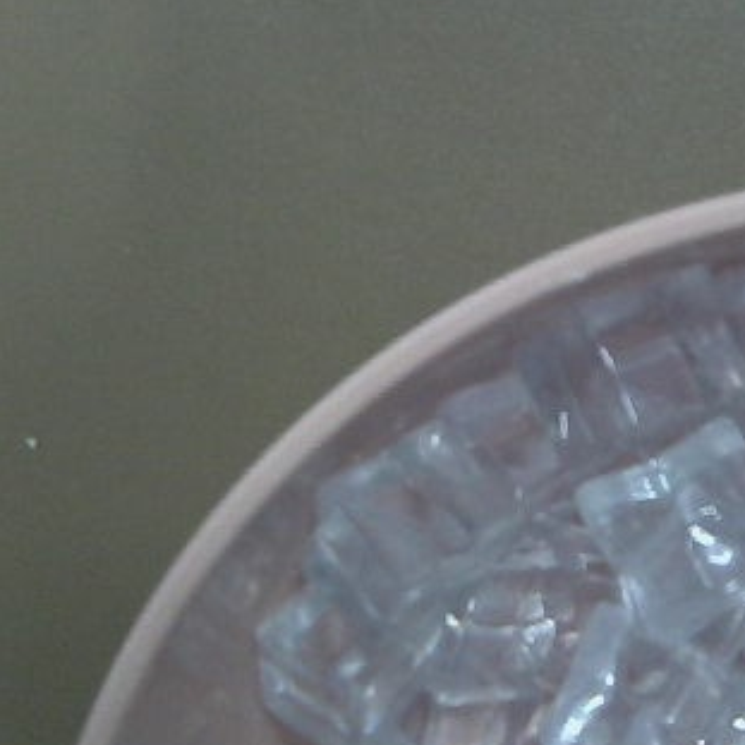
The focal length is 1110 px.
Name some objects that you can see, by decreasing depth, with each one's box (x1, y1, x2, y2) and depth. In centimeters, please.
clear ice cube: [309, 424, 522, 620], 14.8 cm
clear ice cube: [438, 374, 592, 501], 14.5 cm

